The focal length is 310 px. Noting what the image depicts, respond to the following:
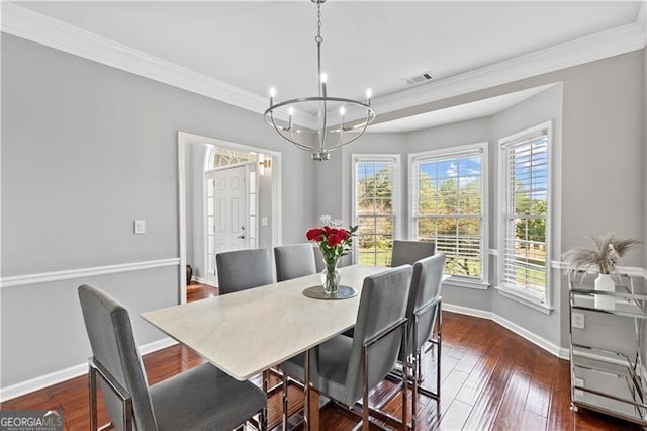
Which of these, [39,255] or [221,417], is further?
[39,255]

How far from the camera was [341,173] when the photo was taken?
4332 millimetres

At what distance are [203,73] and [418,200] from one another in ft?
9.99

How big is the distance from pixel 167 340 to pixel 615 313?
369 centimetres

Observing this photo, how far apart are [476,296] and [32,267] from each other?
4393 millimetres

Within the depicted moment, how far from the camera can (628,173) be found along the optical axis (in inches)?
94.7

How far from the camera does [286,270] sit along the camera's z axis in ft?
8.87

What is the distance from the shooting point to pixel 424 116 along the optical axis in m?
3.66

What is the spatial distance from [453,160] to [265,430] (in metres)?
3.64

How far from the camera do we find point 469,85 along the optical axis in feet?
10.5

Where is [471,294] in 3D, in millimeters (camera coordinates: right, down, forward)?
(1870, 1002, 3879)

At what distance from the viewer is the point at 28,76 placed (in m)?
2.23

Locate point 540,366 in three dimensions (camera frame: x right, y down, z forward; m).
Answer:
(1.84, 1.28, 2.60)

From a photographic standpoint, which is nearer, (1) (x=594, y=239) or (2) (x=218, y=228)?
(1) (x=594, y=239)

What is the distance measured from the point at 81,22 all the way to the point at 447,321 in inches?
177

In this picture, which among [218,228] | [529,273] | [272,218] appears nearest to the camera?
[529,273]

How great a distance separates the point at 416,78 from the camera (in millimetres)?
3242

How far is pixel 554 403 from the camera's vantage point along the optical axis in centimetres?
211

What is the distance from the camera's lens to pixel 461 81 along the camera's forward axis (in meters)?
3.23

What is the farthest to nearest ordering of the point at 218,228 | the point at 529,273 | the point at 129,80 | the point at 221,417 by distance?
the point at 218,228 > the point at 529,273 > the point at 129,80 > the point at 221,417

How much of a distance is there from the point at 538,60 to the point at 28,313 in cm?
465

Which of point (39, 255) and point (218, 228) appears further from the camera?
point (218, 228)

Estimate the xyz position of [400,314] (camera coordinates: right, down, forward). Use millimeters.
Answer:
(419, 535, 1666)
